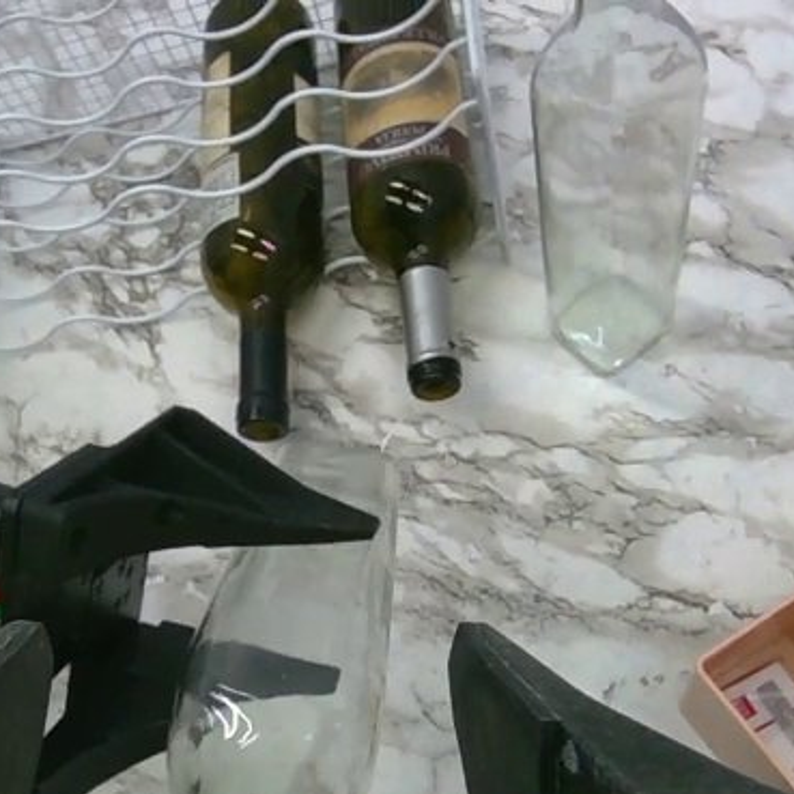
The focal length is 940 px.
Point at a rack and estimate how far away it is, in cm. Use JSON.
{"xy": [11, 199], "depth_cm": 69.7}
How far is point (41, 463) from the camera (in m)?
0.600
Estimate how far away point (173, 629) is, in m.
0.343
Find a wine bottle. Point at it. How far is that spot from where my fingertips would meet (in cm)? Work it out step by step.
Where the fingertips would meet: pixel (254, 641), depth ~ 14.9 cm
Wine bottle: pixel (265, 237), depth ~ 52.3 cm
Forward = object depth - fingertip depth = 52.3 - 14.9 = 37.4 cm
Right of the fingertips ~ -0.7 cm
Down from the fingertips ~ -17.8 cm
Total distance = sqrt(forward**2 + right**2 + down**2) = sqrt(37.4**2 + (-0.7)**2 + (-17.8)**2) = 41.4 cm
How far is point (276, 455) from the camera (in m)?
0.550
